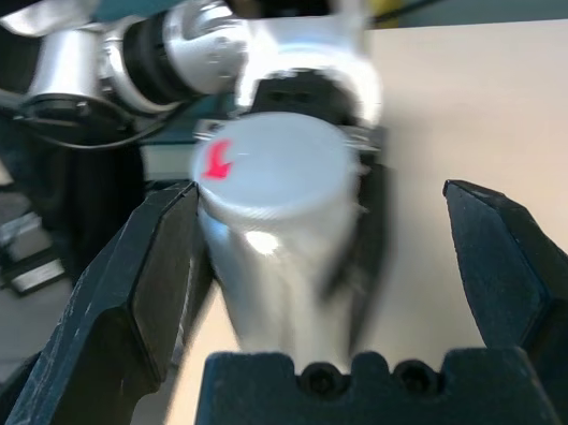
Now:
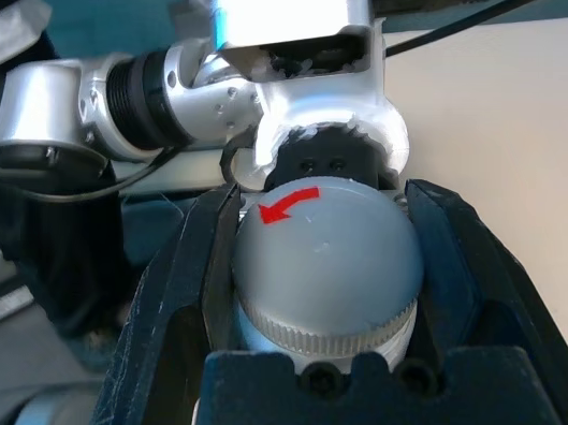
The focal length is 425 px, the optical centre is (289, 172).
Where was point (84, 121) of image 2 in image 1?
[104, 76]
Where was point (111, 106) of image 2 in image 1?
[126, 62]
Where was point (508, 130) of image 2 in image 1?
[519, 122]
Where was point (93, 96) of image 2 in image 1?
[110, 53]
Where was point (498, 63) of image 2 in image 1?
[518, 60]
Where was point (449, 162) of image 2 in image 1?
[455, 149]
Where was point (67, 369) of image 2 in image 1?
hidden
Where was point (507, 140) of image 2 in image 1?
[517, 131]
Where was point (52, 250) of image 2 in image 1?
[78, 225]
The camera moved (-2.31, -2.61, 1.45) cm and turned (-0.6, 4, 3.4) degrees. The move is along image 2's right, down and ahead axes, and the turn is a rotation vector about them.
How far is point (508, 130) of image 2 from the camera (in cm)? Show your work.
In image 1: (519, 122)
Lens distortion: small
With the camera's turn undone = (519, 122) rotated by (0.6, -4, -3.4) degrees = (479, 107)
Parallax in x = 479 - 508 = -29 px
Pixels from centre = 479 - 289 = 190 px
Depth = (focal length * move right - pixels from centre * move ahead) / parallax = (425 * (-2.31) - 190 * 1.45) / (-29) = (-981.75 - 275.5) / (-29) = -1257.25 / (-29) = 43.4 cm
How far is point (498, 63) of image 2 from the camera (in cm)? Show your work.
In image 1: (518, 60)
Lens distortion: small
With the camera's turn undone = (518, 60) rotated by (0.6, -4, -3.4) degrees = (475, 47)
Parallax in x = 475 - 498 = -23 px
Pixels from centre = 475 - 289 = 186 px
Depth = (focal length * move right - pixels from centre * move ahead) / parallax = (425 * (-2.31) - 186 * 1.45) / (-23) = (-981.75 - 269.7) / (-23) = -1251.45 / (-23) = 54.4 cm
